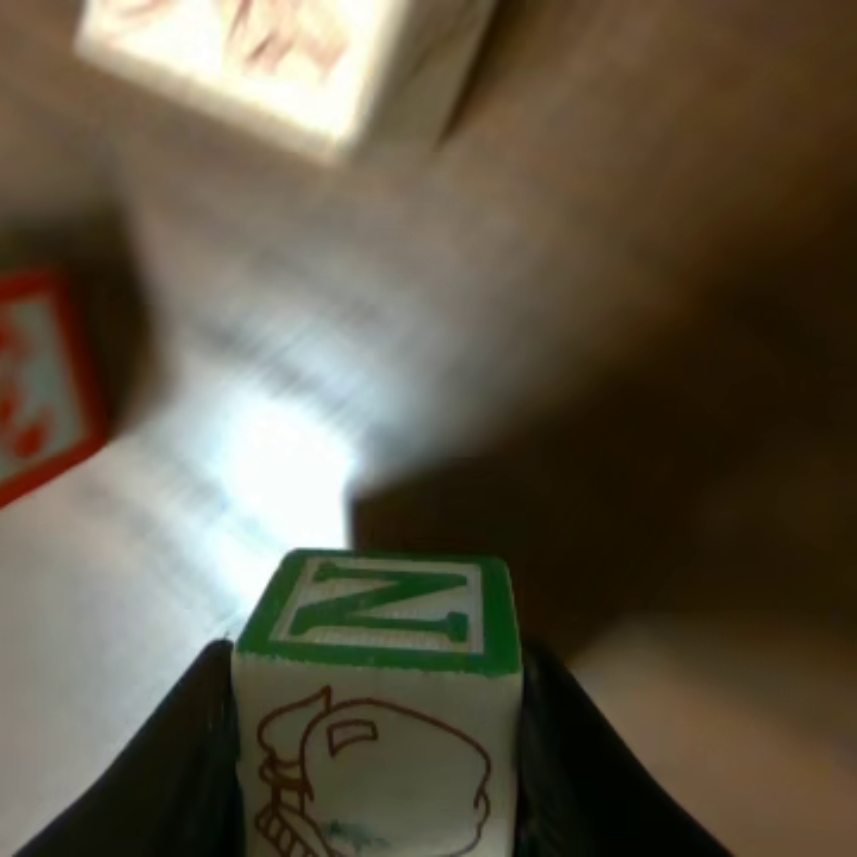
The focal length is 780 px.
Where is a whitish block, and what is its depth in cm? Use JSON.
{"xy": [377, 665], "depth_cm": 7.6}
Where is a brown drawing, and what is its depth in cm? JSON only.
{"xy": [317, 736], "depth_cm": 7.9}
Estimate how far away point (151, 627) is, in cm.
12.9
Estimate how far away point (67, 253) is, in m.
0.111
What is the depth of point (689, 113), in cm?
8.0
